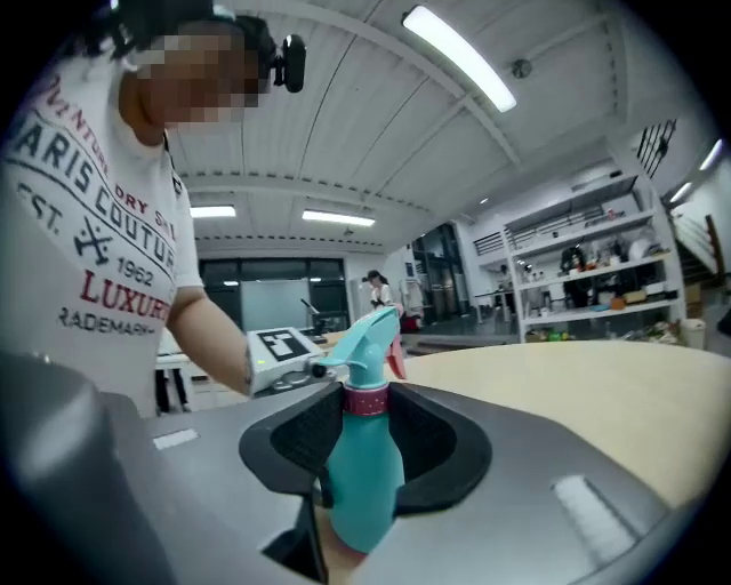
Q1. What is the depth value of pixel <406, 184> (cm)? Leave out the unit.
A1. 243.4

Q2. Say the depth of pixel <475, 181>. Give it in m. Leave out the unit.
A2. 2.300

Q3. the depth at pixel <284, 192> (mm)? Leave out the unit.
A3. 2039

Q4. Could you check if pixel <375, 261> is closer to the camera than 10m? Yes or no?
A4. yes

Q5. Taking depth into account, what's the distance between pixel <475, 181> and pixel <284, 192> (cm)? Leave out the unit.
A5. 303.7

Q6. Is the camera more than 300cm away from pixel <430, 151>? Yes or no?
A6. no

